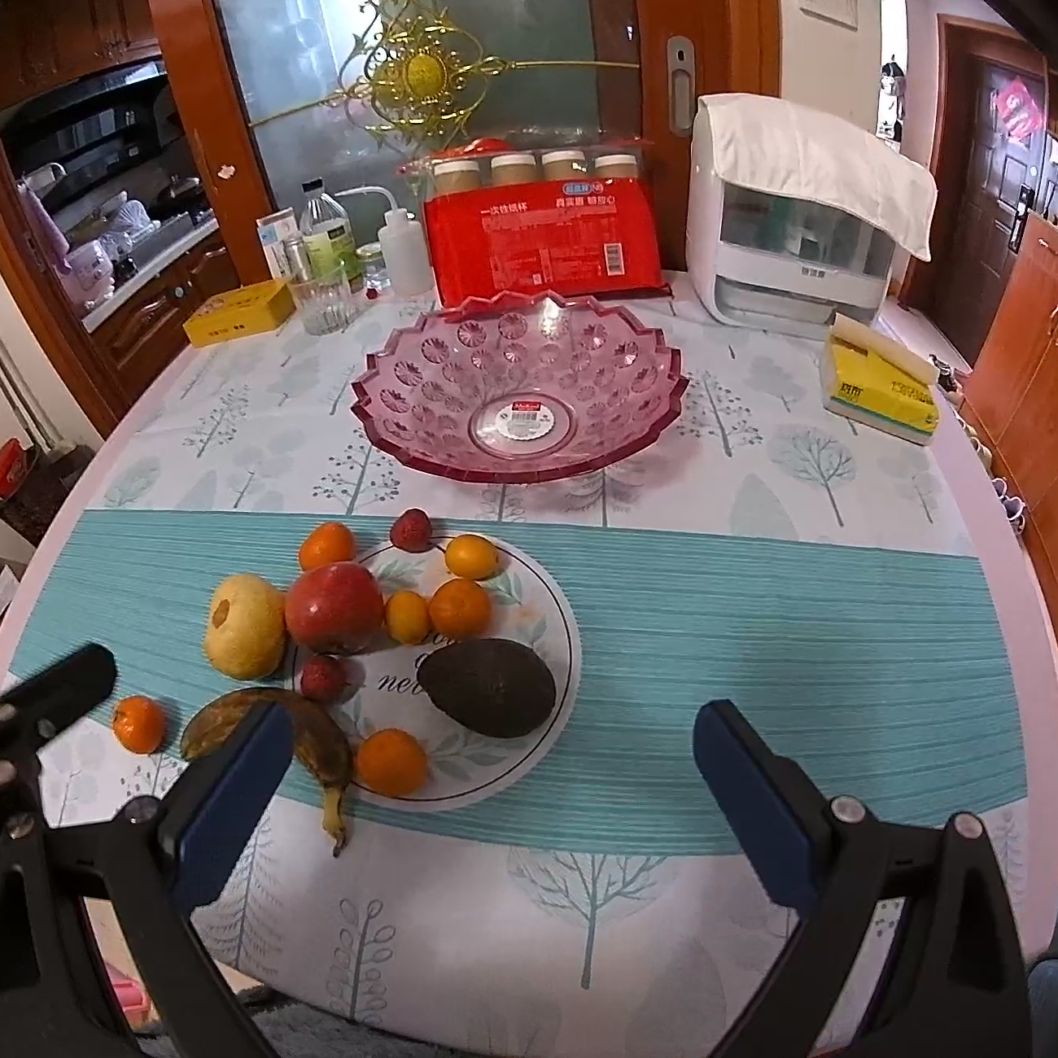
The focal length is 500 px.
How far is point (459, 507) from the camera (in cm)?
39.4
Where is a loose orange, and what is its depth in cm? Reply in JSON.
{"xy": [138, 723], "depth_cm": 27.9}
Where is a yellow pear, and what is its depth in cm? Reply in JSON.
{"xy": [246, 625], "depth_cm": 28.7}
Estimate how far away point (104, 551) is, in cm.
42.4
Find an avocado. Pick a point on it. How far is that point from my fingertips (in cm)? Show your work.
Where the fingertips would meet: pixel (497, 696), depth ≈ 12.9 cm
Avocado: pixel (490, 686), depth ≈ 26.3 cm
Ahead = object depth − fingertip depth = 26.3 − 12.9 = 13.4 cm
Right of the fingertips ≈ -0.3 cm
Down from the fingertips ≈ 3.2 cm
Straight-line distance = √(ahead² + right² + down²) = √(13.4² + (-0.3)² + 3.2²) = 13.8 cm
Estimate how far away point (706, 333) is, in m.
0.511
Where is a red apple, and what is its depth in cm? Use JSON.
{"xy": [334, 607], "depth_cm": 29.2}
